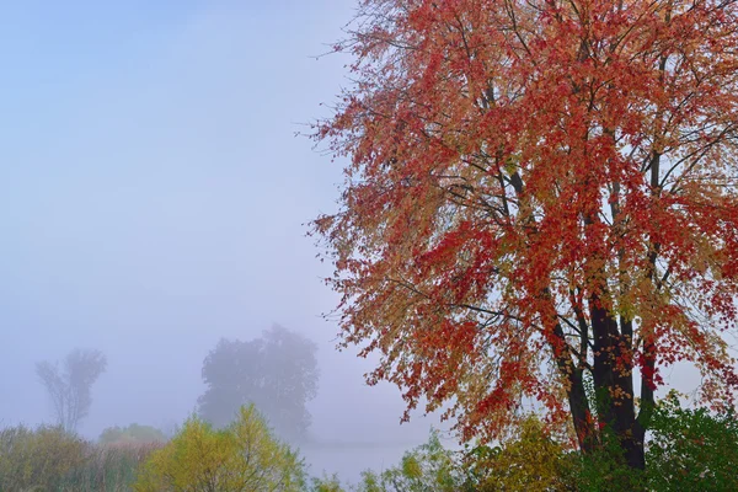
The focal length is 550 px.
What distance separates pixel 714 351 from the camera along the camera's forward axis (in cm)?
780

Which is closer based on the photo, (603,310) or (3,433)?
(603,310)

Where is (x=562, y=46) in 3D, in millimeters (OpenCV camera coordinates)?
(2630, -2713, 7453)

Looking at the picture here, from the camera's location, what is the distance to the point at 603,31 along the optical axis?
731 cm

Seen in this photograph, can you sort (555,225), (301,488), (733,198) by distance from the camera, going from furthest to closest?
(301,488), (733,198), (555,225)

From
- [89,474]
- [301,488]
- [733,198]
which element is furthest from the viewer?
[89,474]

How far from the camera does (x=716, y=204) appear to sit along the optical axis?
7.76 metres

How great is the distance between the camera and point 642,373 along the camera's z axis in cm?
809

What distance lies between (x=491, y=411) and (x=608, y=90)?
15.6 ft

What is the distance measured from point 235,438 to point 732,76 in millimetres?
10646

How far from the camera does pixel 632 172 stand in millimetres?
6969

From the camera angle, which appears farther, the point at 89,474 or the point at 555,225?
the point at 89,474

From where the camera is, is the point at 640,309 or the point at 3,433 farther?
the point at 3,433

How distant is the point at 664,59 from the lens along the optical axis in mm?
8898

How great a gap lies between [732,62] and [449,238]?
4.92 metres

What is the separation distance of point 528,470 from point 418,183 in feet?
14.0

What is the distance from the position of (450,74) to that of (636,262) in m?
4.24

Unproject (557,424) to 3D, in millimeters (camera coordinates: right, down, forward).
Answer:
(2883, 2732, 8383)

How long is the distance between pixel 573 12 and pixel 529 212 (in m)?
4.11

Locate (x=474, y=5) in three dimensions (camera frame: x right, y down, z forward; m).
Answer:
(1.53, -3.51, 8.01)

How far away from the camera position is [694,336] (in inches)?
283

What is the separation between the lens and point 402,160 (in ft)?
27.6

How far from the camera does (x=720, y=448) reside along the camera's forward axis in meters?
6.07
